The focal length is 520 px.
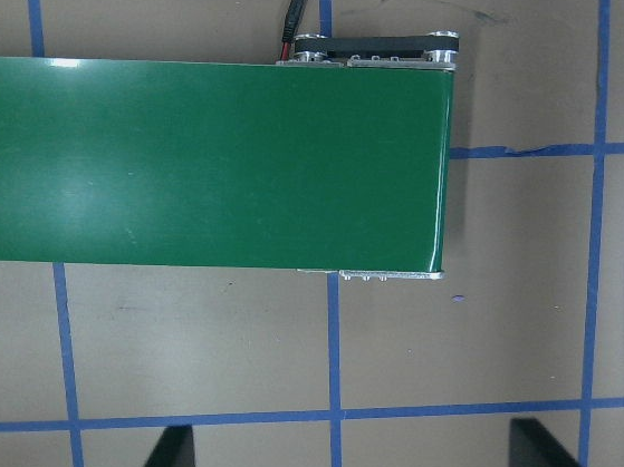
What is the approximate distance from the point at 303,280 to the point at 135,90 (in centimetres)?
21.1

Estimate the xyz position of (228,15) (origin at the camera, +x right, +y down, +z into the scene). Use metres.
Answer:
(-0.070, -0.184, 0.435)

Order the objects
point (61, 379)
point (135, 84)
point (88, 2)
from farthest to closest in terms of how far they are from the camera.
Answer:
1. point (61, 379)
2. point (88, 2)
3. point (135, 84)

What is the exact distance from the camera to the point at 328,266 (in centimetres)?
39.6

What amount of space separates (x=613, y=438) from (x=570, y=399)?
0.202ft

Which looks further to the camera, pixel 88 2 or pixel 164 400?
pixel 164 400

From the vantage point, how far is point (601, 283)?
47.5 cm

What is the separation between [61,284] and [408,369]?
32.6 cm

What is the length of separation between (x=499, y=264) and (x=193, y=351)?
0.958 feet

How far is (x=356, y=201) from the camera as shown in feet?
1.282

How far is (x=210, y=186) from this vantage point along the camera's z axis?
0.389m

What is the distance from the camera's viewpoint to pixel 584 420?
49.4 centimetres

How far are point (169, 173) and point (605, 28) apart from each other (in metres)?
0.388

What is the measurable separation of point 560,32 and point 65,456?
593 millimetres

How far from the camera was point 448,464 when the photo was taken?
497 millimetres

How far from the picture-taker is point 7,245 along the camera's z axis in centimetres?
39.4

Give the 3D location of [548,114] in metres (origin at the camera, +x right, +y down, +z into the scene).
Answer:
(0.208, -0.105, 0.453)

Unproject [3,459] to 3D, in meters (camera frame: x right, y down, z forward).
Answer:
(-0.293, 0.216, 0.487)

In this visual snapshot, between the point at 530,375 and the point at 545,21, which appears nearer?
the point at 545,21

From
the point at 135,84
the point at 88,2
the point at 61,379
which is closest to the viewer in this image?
the point at 135,84

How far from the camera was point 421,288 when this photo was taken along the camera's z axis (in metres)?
0.472

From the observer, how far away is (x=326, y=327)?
47.5cm

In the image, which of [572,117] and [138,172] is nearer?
[138,172]
